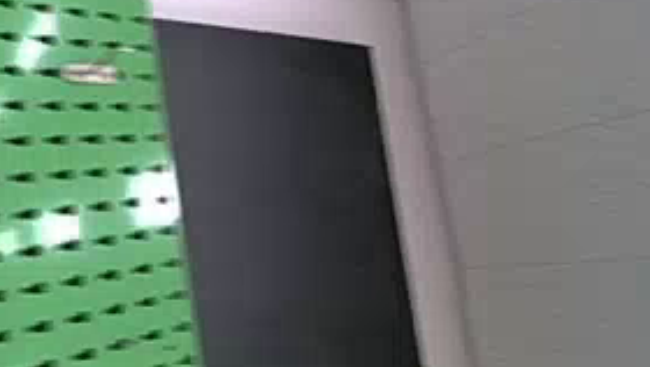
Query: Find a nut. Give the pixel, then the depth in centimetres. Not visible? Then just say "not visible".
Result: not visible
Query: Looking at this photo, what's the depth of the spot at (272, 133)? Use centimetres. Round it.
Result: 101
Query: Find the real distance, not the image one, between the spot at (323, 361) and the spot at (184, 8). Use centimetres. Round it.
Result: 76
Query: Depth estimate for the pegboard, please. Use centimetres. Round it. Not visible? Then just say "not visible".
Result: 63
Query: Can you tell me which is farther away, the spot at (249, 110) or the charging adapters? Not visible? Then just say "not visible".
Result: not visible
